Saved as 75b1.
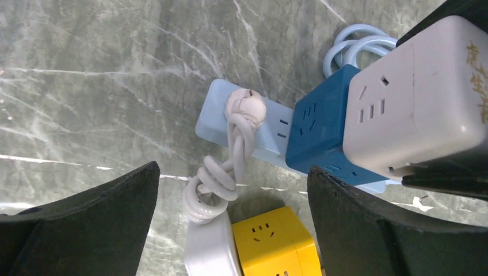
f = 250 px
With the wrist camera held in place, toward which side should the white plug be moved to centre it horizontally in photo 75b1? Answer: Left.
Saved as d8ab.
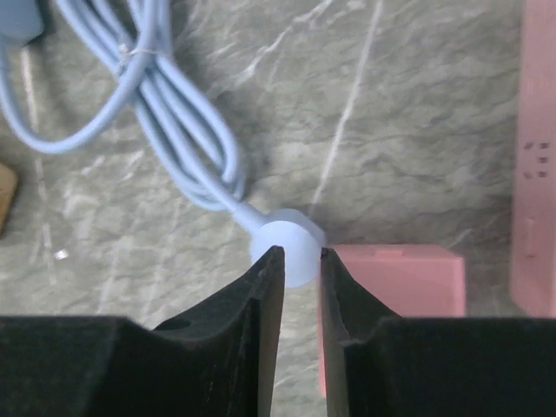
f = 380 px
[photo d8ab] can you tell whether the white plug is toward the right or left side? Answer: Left.
